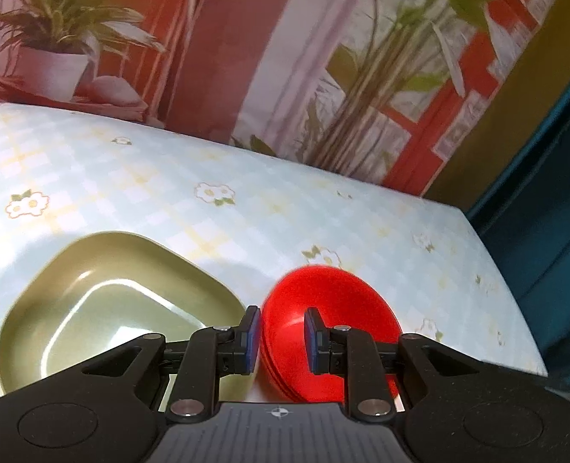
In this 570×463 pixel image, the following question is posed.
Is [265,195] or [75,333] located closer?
[75,333]

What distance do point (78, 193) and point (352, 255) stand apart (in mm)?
306

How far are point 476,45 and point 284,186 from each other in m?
0.404

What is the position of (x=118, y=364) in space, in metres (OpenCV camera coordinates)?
(-0.048, 0.038, 0.078)

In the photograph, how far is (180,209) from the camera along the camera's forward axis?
0.308 meters

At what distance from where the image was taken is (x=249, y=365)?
100 mm

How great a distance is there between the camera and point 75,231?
237 millimetres

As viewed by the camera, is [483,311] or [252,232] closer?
[252,232]

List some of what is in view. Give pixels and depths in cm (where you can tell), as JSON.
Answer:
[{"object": "teal curtain", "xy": [563, 206]}, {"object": "olive green plate", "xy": [117, 308], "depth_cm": 19.8}]

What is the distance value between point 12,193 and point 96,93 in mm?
256

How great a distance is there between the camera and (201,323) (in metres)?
0.215

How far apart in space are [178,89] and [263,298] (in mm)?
352

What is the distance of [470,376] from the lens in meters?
0.064

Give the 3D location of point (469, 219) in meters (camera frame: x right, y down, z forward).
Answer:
(0.491, -0.034, 0.747)

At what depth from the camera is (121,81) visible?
405 millimetres

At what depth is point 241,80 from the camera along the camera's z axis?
0.440 meters

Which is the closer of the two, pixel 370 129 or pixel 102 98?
pixel 102 98

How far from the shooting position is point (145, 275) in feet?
0.698
